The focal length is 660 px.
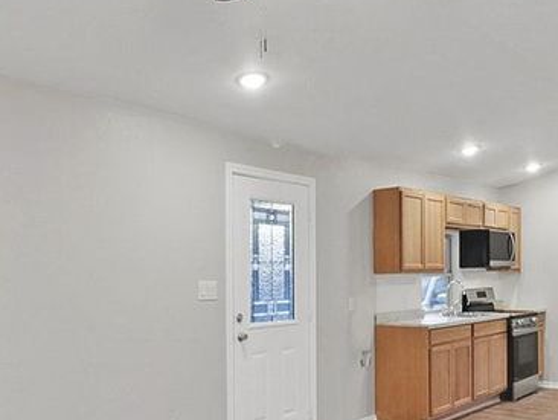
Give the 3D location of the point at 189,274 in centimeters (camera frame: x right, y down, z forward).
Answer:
(-58, 43, 436)

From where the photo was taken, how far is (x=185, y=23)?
3.11 m

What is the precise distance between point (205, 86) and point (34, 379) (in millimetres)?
1877

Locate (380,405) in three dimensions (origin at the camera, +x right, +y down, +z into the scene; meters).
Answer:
(0.91, 1.75, 5.75)

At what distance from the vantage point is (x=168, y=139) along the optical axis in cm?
431

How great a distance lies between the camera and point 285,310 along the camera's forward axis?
200 inches

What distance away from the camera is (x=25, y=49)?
128 inches

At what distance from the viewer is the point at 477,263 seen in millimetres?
6896

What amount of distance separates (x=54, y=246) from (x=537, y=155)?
4783mm

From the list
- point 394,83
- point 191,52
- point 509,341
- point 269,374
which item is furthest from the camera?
point 509,341

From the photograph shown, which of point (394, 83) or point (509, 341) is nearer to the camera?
point (394, 83)

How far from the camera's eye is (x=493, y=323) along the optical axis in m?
6.40

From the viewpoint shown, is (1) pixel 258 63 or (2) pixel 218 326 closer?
(1) pixel 258 63

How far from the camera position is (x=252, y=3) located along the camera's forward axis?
2964mm

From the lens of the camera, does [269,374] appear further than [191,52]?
Yes

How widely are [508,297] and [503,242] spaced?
0.92m

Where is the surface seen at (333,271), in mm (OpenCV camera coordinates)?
(463, 519, 5483)

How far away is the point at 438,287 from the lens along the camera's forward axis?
686 centimetres

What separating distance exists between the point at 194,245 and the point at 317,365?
160 centimetres

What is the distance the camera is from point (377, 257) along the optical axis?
19.3ft

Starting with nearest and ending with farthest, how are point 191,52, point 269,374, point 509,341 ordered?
point 191,52, point 269,374, point 509,341

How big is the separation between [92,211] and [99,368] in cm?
91

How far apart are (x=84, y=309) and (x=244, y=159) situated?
5.33 ft
